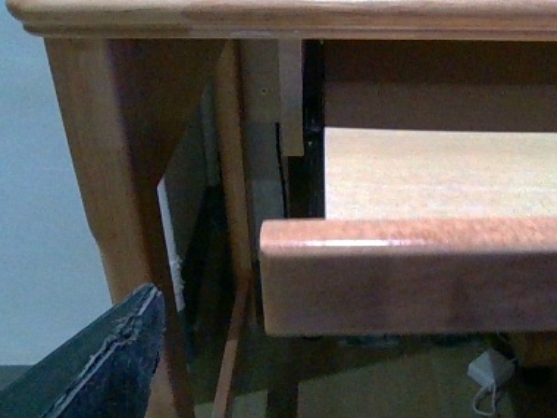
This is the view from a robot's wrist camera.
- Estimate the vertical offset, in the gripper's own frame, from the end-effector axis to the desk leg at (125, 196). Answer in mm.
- It's 117 millimetres down.
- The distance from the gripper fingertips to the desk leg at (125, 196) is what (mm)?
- About 300 millimetres from the desk leg at (125, 196).
